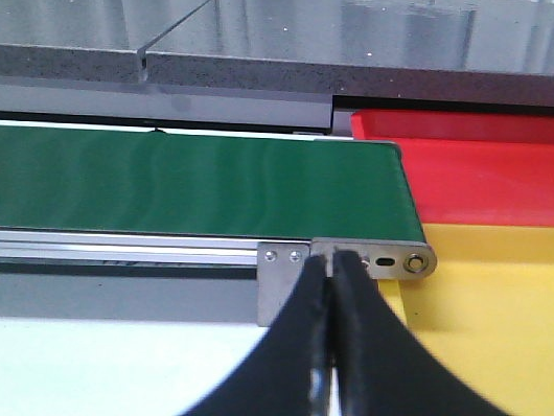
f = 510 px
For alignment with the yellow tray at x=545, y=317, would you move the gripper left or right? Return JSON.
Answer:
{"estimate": "right"}
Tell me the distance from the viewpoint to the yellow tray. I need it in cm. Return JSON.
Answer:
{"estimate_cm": 36.8}
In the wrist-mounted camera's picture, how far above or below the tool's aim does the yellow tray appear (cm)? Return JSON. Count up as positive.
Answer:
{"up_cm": -16.7}
